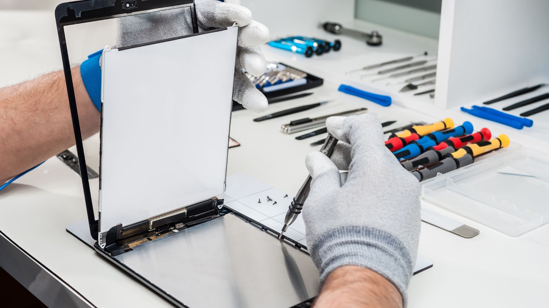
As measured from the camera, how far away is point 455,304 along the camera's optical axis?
0.61m

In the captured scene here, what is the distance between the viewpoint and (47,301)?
657mm

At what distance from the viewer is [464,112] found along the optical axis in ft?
3.66

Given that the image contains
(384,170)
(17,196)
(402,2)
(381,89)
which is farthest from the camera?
(402,2)

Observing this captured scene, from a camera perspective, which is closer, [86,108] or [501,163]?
[86,108]

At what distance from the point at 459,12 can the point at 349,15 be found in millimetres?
766

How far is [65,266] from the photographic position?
2.16ft

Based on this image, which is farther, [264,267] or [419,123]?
[419,123]

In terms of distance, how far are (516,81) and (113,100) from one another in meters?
0.97

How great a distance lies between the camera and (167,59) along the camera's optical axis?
2.02 feet

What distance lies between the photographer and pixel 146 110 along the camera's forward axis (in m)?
0.63

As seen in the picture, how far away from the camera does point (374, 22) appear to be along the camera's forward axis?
1.78 m

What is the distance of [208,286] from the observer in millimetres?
599

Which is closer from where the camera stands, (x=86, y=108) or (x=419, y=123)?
(x=86, y=108)

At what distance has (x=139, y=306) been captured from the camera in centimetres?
59

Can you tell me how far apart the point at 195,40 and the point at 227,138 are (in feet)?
0.51

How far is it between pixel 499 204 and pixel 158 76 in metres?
0.54

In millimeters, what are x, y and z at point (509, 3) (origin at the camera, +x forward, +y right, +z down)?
(1121, 489, -314)

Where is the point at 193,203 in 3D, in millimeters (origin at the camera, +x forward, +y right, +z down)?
(734, -111, 69)

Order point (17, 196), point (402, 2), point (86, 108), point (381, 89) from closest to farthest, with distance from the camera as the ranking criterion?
1. point (86, 108)
2. point (17, 196)
3. point (381, 89)
4. point (402, 2)

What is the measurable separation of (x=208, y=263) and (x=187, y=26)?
0.31 m

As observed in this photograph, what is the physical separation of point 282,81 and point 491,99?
46 cm

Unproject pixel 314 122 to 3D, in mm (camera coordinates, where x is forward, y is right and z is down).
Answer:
(1098, 82, -66)
